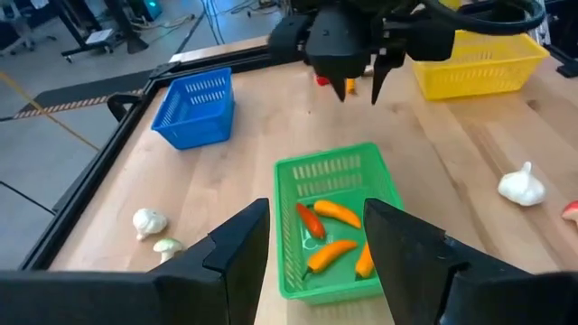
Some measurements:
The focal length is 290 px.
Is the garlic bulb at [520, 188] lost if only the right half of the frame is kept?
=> no
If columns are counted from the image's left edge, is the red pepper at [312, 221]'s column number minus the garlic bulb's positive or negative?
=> negative
